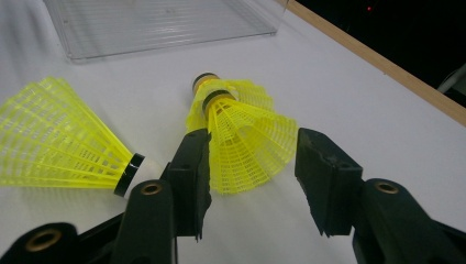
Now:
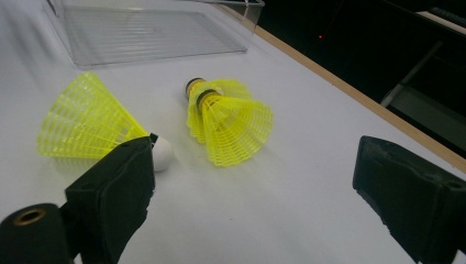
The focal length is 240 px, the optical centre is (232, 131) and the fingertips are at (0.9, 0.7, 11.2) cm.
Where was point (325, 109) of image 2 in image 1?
[372, 107]
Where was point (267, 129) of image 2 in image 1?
[292, 146]
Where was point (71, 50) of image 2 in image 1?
[63, 41]
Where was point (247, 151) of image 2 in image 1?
[265, 172]
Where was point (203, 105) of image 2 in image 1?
[210, 110]
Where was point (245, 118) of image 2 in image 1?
[264, 128]
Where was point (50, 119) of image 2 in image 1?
out of view
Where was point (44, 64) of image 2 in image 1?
[35, 58]
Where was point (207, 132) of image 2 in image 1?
[212, 145]
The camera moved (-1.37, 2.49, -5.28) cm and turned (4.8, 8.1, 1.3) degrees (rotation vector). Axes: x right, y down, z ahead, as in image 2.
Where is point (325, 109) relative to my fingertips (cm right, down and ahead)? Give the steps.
Match in image 1: (372, 107)
Lens distortion: small
Without the rotation = (372, 107) rotated by (-4.8, -8.1, -1.3) degrees = (329, 126)
Parallax in y = 126 − 109 = 17 px
Pixels from centre = 126 − 131 = -5 px
Depth = (focal length × move down − pixels from centre × move ahead) ÷ parallax = (240 × 2.49 − (-5) × (-5.28)) ÷ 17 = (597.6 − 26.4) ÷ 17 = 571.2 ÷ 17 = 33.6 cm
Right of the camera = (x − centre x) × depth ÷ focal length = (325 − 232) × 33.6 ÷ 240 = 13.0 cm
Down from the camera = (y − centre y) × depth ÷ focal length = (109 − 131) × 33.6 ÷ 240 = -3.1 cm
Offset = (right, down, depth) − fingertips = (13.0, -3.1, 33.6) − (0.9, 0.7, 11.2) = (12.1, -3.8, 22.4) cm
Between the fingers? no
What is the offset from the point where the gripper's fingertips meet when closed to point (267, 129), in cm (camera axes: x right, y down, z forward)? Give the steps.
Match in image 1: (292, 146)
Lens distortion: small
Without the rotation = (292, 146) rotated by (-4.8, -8.1, -1.3) degrees = (258, 165)
Parallax in y = 165 − 129 = 36 px
Pixels from centre = 165 − 131 = 34 px
Depth = (focal length × move down − pixels from centre × move ahead) ÷ parallax = (240 × 2.49 − 34 × (-5.28)) ÷ 36 = (597.6 − (-179.52)) ÷ 36 = 777.12 ÷ 36 = 21.6 cm
Right of the camera = (x − centre x) × depth ÷ focal length = (267 − 232) × 21.6 ÷ 240 = 3.1 cm
Down from the camera = (y − centre y) × depth ÷ focal length = (129 − 131) × 21.6 ÷ 240 = -0.2 cm
Offset = (right, down, depth) − fingertips = (3.1, -0.2, 21.6) − (0.9, 0.7, 11.2) = (2.2, -0.9, 10.4) cm
Between the fingers? no
